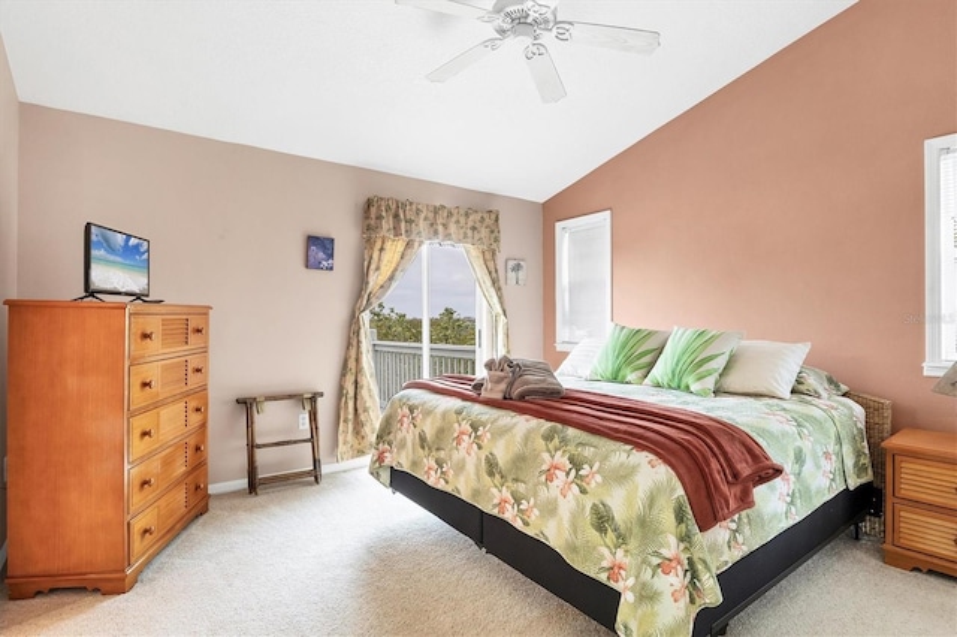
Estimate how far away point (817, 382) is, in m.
2.795
